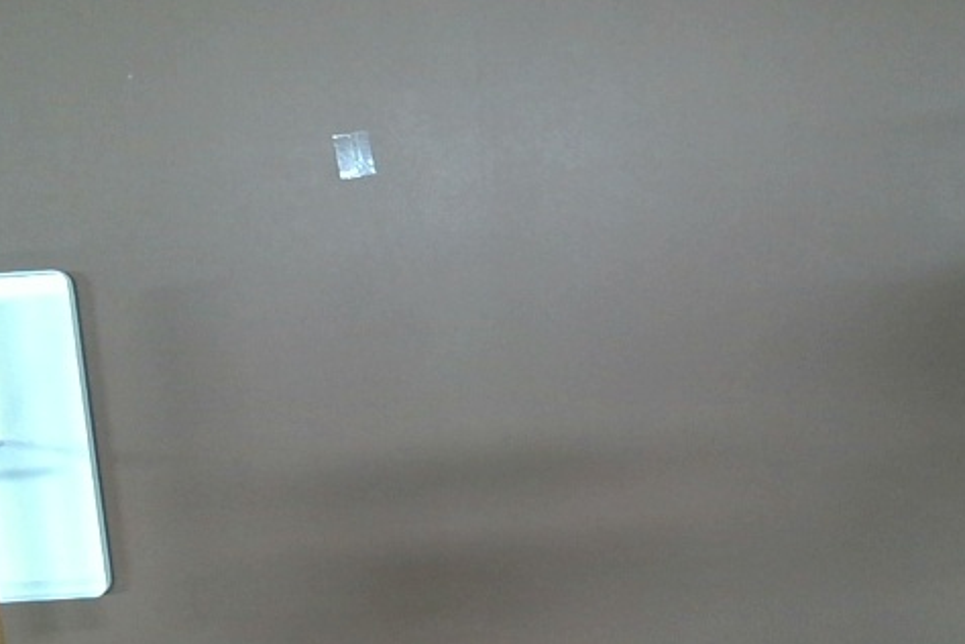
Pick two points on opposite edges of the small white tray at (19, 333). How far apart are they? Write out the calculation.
True size ≈ 24.0 cm
Edge pixels: (11, 274), (59, 598)
Size in pixels = √((59 - 11)² + (598 - 274)²) = 328 px
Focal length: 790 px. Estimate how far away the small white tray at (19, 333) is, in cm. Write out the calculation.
Distance = focal length × true size / size in pixels = 790 × 24.0 / 328 = 57.8 cm
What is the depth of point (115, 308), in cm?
56.1
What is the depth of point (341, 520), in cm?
58.2
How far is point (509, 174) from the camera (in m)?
0.55
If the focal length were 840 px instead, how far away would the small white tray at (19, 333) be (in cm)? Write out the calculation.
Distance = focal length × true size / size in pixels = 840 × 24.0 / 328 = 61.5 cm
